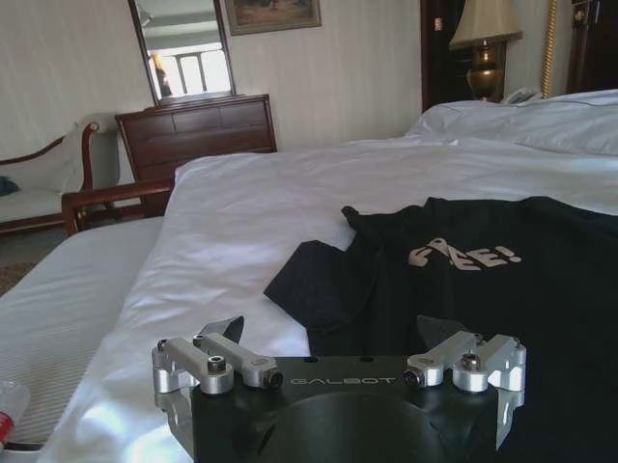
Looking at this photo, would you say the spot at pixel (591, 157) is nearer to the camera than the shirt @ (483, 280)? No.
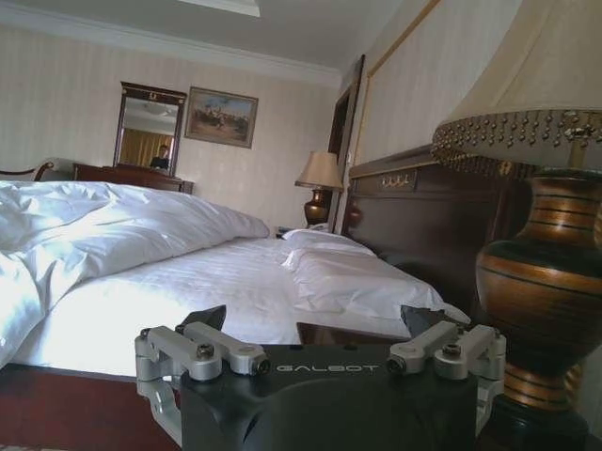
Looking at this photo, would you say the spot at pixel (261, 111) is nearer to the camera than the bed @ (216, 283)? No.
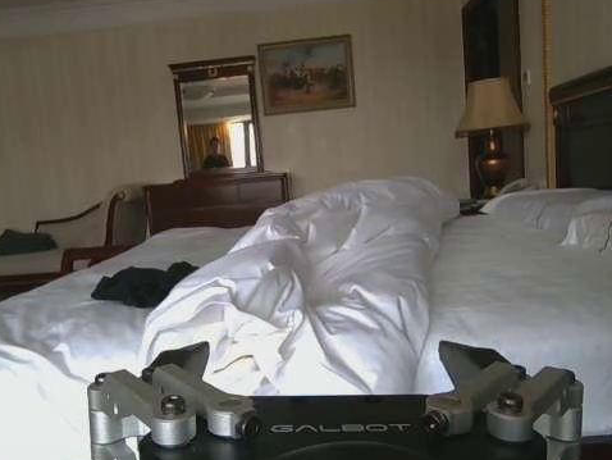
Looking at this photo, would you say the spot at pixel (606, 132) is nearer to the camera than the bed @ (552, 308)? No.
